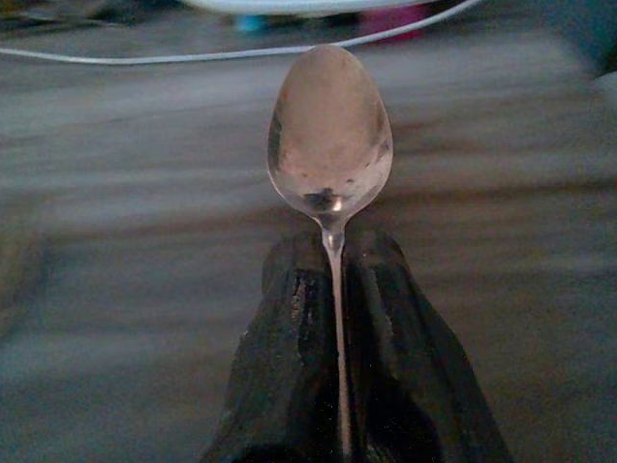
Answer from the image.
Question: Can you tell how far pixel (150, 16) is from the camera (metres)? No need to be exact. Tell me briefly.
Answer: The depth of pixel (150, 16) is 0.32 metres.

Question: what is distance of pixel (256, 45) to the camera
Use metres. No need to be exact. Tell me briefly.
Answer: The depth of pixel (256, 45) is 0.25 metres.

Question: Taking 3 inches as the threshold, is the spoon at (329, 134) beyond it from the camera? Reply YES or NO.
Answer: YES

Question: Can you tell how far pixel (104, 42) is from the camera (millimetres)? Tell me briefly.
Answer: From where the picture was taken, pixel (104, 42) is about 288 millimetres away.

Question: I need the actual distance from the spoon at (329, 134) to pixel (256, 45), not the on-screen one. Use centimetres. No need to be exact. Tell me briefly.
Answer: From the spoon at (329, 134) to pixel (256, 45) it is 16 centimetres.

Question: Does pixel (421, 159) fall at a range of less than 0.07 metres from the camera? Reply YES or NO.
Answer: NO

